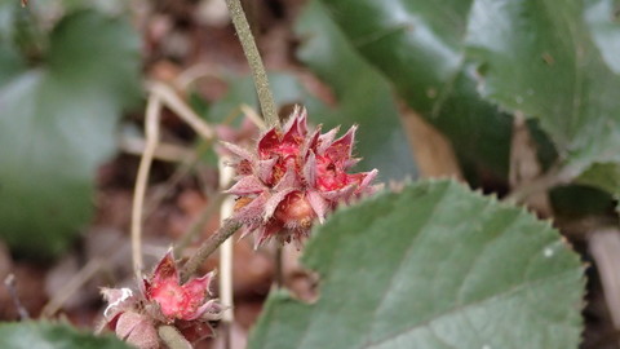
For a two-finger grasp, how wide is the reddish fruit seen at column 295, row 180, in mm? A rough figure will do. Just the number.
23
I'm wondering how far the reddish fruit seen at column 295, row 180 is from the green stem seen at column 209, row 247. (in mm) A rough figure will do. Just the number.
21
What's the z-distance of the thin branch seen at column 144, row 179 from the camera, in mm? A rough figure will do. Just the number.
345
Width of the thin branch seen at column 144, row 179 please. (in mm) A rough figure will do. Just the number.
3
